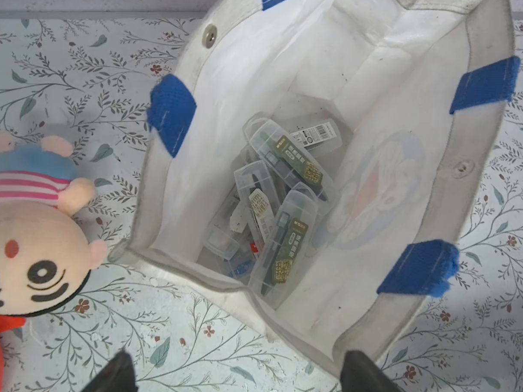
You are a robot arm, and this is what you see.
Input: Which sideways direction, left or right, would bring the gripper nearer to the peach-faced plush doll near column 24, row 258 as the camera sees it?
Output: Left.
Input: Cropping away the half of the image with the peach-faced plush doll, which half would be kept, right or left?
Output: Right.
